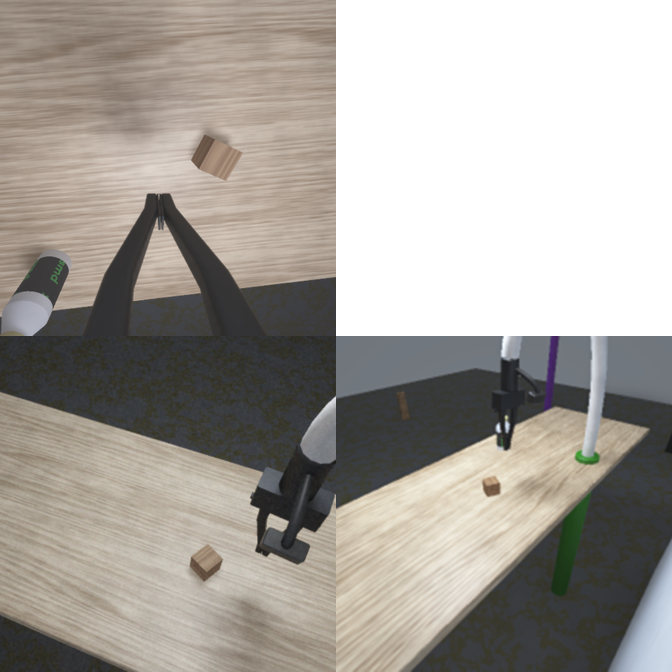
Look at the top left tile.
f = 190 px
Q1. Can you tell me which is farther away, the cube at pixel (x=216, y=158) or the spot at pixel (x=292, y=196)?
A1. the spot at pixel (x=292, y=196)

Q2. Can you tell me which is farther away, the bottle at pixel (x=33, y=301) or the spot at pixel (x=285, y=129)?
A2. the spot at pixel (x=285, y=129)

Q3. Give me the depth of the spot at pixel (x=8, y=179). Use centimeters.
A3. 25.8 centimeters

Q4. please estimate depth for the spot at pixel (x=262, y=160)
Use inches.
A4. 11.9 inches

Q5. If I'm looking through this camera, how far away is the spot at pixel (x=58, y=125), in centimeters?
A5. 24.5 centimeters

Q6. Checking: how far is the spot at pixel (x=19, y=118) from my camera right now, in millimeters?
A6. 235 millimeters

